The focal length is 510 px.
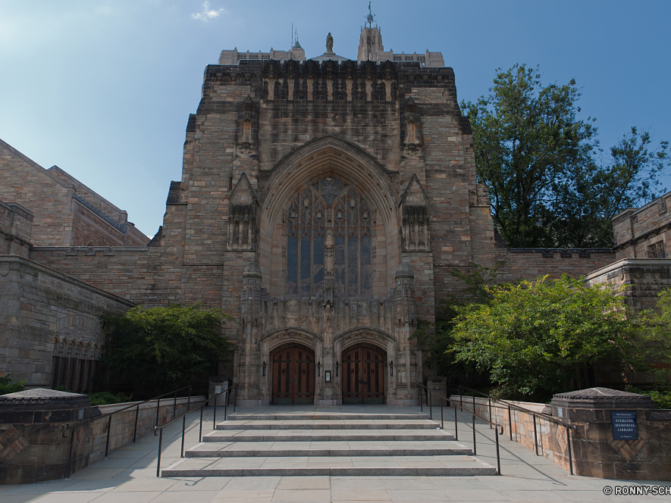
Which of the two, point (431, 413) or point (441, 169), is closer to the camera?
point (431, 413)

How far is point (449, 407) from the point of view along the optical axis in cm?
1602

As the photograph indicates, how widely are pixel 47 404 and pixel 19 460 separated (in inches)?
34.7

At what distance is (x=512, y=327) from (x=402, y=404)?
5.29 m

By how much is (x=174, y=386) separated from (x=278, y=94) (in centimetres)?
1237

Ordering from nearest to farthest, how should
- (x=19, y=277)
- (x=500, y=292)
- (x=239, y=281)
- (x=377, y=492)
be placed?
(x=377, y=492) → (x=19, y=277) → (x=500, y=292) → (x=239, y=281)

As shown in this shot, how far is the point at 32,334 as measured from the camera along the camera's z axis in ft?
40.3

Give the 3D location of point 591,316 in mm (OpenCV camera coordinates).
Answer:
(5791, 1468, 11591)

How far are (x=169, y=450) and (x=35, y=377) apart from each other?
14.4ft

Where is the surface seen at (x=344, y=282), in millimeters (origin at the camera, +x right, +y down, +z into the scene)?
(361, 1229, 20138)

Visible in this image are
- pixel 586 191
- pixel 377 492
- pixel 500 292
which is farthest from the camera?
pixel 586 191

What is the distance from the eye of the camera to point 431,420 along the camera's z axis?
1238cm

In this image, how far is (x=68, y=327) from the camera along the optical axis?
13779 mm

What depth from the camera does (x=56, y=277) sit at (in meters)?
13.4

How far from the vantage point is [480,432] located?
38.2 ft

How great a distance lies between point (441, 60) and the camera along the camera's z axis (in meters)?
24.6

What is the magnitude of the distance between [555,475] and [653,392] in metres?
3.40

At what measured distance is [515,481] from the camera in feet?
26.7

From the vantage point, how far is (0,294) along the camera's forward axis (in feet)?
38.6

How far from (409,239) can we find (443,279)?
2225 millimetres

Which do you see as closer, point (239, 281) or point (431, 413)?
point (431, 413)

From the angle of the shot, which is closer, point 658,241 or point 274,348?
point 274,348

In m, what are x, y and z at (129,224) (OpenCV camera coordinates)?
(-13.07, -1.71, 32.83)
